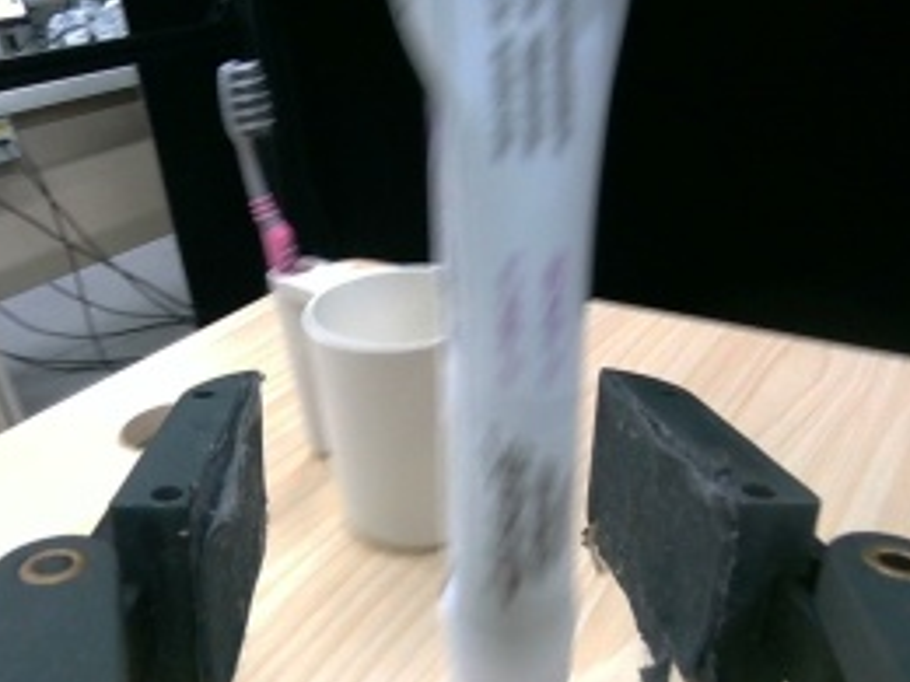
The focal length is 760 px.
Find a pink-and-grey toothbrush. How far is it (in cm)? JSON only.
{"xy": [246, 141], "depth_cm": 32.2}
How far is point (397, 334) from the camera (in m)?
0.336
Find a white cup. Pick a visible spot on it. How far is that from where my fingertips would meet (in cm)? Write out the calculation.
Where the fingertips would meet: at (435, 424), depth ≈ 11.4 cm
White cup: at (383, 403), depth ≈ 27.4 cm
Ahead = object depth − fingertip depth = 27.4 − 11.4 = 16.0 cm
Right of the fingertips ≈ -0.5 cm
Down from the fingertips ≈ 0.3 cm
Total distance = √(ahead² + right² + down²) = √(16.0² + (-0.5)² + 0.3²) = 16.0 cm
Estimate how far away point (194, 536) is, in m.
0.072
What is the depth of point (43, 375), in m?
1.957
